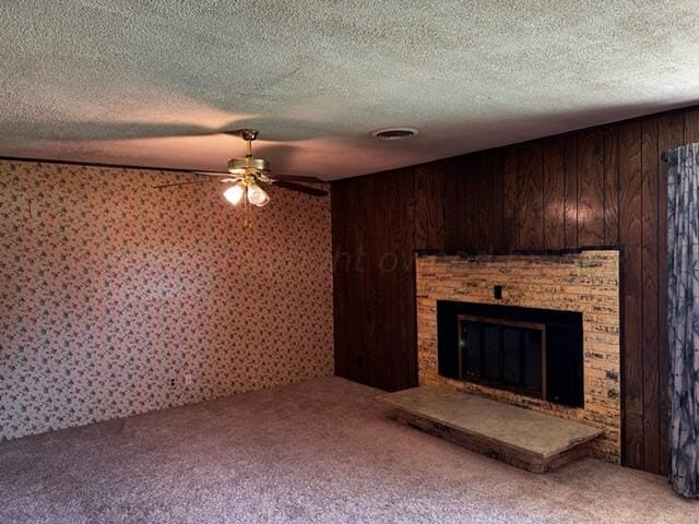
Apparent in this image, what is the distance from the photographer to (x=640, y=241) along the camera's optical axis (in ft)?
11.2

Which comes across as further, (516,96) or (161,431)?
(161,431)

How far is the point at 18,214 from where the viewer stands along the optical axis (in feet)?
14.1

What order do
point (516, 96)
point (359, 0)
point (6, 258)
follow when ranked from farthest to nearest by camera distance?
point (6, 258), point (516, 96), point (359, 0)

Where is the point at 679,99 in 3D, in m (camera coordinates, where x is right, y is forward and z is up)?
(1.95, 2.97, 0.96)

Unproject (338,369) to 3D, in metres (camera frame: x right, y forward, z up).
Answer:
(-0.14, 6.32, -1.36)

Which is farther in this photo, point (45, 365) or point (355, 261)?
point (355, 261)

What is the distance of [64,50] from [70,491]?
9.29 ft

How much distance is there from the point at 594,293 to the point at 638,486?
130 cm

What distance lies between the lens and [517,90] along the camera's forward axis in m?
2.66

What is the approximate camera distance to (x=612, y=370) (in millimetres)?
3588

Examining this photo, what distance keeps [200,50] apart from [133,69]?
401 mm

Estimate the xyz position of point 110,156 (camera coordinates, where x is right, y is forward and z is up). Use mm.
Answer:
(-2048, 4309, 904)

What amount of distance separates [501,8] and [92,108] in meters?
2.26

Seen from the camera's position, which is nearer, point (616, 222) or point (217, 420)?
point (616, 222)

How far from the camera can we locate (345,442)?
4.07 metres

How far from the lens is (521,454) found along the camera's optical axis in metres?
3.49

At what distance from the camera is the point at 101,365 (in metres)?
4.71

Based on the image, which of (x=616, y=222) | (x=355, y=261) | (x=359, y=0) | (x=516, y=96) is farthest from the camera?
(x=355, y=261)

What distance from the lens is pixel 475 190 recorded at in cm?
455

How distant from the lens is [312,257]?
6.14 meters

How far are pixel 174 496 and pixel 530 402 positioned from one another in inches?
110

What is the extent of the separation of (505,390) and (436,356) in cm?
82
